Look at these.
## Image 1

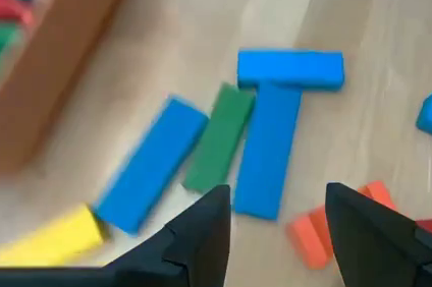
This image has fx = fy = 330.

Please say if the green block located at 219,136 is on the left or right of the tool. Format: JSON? {"estimate": "left"}
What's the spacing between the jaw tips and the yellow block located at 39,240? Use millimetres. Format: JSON {"estimate_mm": 165}
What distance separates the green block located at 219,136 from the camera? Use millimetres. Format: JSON {"estimate_mm": 220}
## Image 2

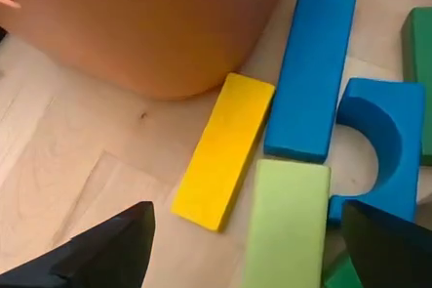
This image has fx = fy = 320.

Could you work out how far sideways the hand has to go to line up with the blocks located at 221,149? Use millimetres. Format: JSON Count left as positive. {"left_mm": 9}
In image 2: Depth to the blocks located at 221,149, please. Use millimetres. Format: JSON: {"estimate_mm": 150}
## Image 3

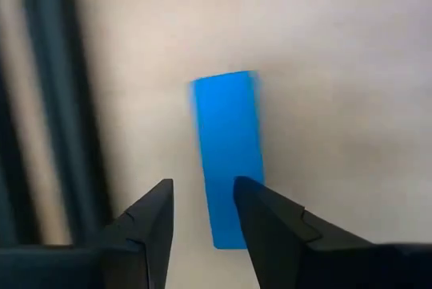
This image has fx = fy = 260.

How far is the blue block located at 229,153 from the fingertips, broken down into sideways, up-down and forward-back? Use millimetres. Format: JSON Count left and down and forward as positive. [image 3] {"left_mm": -10, "down_mm": -18, "forward_mm": -1}
